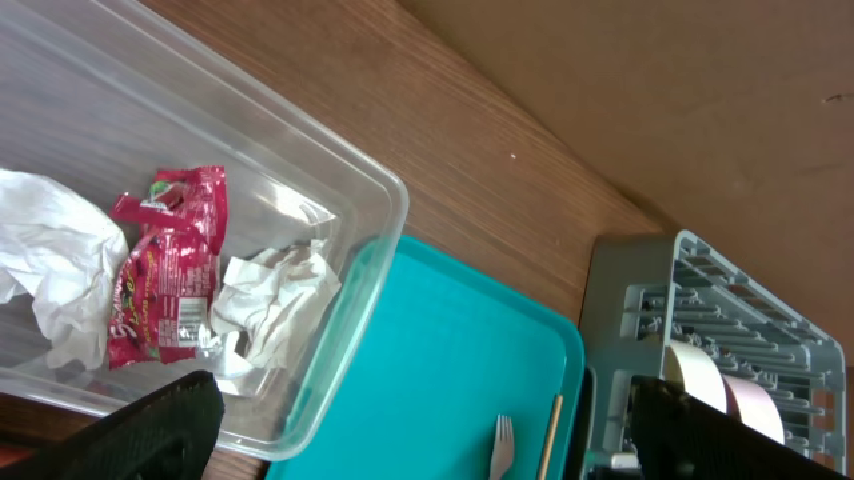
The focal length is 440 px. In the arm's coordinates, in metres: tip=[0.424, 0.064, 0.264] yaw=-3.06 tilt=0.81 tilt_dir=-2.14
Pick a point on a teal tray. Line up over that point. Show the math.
Teal tray: at (470, 355)
Where the gripper would land: (237, 334)
Gap right in the image ≈ 0.220 m
Gap up in the image ≈ -0.027 m
Image right, in the arm's axes = (cos(yaw), sin(yaw)) = (cos(-3.06), sin(-3.06)) = (-0.997, -0.082)
Image up, in the arm's axes = (-sin(yaw), cos(yaw)) = (0.082, -0.997)
Move = gap right * image right + gap up * image up = 0.220 * (-0.997, -0.082) + (-0.027) * (0.082, -0.997) = (-0.222, 0.009) m
Target = tip + move = (0.424, 0.064) + (-0.222, 0.009) = (0.202, 0.073) m
Length of the move = sqrt((-0.222)^2 + 0.009^2) = 0.222 m
Lined up to begin with (within 0.02 m)? 0.222 >= 0.02, so no
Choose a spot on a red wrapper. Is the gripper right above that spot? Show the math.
Red wrapper: at (167, 286)
Where the gripper would land: (237, 334)
Gap right in the image ≈ -0.046 m
Gap up in the image ≈ 0.032 m
Image right, in the arm's axes = (cos(yaw), sin(yaw)) = (cos(-3.06), sin(-3.06)) = (-0.997, -0.082)
Image up, in the arm's axes = (-sin(yaw), cos(yaw)) = (0.082, -0.997)
Move = gap right * image right + gap up * image up = -0.046 * (-0.997, -0.082) + 0.032 * (0.082, -0.997) = (0.048, -0.028) m
Target = tip + move = (0.424, 0.064) + (0.048, -0.028) = (0.472, 0.036) m
Length of the move = sqrt(0.048^2 + (-0.028)^2) = 0.056 m
Lined up (within 0.02 m)? 0.056 >= 0.02, so no
